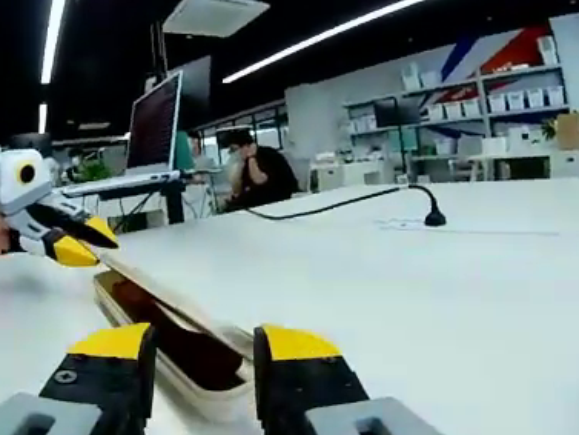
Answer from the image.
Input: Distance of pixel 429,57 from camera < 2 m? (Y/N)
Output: N
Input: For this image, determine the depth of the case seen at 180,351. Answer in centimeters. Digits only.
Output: 15.9
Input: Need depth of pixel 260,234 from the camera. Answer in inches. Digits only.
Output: 22.1
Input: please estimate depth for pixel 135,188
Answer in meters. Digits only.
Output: 0.639
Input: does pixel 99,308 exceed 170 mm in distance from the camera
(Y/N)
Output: Y
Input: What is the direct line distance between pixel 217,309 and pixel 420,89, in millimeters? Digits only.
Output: 5269
